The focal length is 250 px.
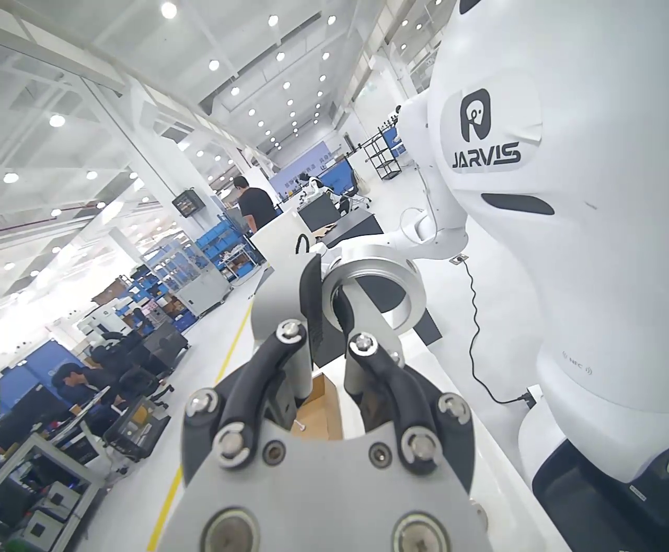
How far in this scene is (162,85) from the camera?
4.721 m

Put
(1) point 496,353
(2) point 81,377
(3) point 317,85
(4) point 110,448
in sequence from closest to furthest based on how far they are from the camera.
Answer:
(1) point 496,353
(4) point 110,448
(2) point 81,377
(3) point 317,85

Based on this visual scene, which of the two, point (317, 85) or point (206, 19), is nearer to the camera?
point (206, 19)

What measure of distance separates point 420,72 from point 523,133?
28.528ft

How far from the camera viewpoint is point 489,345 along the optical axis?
1335 millimetres

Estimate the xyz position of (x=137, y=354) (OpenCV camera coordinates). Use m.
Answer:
(-2.734, 1.083, 3.503)

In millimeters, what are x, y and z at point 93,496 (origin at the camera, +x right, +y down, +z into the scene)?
(-2212, 2065, 2094)

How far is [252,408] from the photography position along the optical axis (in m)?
0.069

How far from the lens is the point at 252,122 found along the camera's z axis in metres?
6.827

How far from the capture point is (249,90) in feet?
20.822

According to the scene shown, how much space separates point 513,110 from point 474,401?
4.443ft

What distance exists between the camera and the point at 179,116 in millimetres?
5092

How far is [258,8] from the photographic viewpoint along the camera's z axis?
4.059 meters

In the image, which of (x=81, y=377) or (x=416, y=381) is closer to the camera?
(x=416, y=381)

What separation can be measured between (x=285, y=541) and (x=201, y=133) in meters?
7.892

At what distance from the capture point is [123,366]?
3.012 metres

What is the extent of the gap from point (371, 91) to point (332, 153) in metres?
2.007

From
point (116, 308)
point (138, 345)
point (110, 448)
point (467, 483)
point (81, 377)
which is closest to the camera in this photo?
point (467, 483)

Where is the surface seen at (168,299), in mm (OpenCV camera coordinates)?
(-3869, 500, 5997)

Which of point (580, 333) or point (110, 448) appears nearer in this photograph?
point (580, 333)

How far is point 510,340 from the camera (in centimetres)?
128.3

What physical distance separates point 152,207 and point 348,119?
580.2cm

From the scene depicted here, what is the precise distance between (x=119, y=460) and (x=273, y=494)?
11.920 feet
